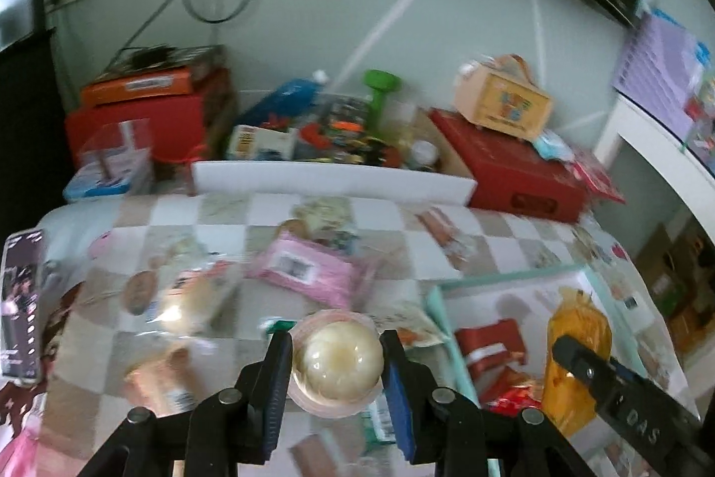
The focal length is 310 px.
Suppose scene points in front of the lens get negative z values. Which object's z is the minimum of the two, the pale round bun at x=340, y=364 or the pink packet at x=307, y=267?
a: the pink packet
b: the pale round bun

a

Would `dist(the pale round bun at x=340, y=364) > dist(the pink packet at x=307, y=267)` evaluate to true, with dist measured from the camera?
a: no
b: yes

a

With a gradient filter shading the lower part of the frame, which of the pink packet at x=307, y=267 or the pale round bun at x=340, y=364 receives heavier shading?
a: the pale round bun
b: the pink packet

a

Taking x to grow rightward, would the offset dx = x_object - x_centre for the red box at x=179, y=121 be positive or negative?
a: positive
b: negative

b

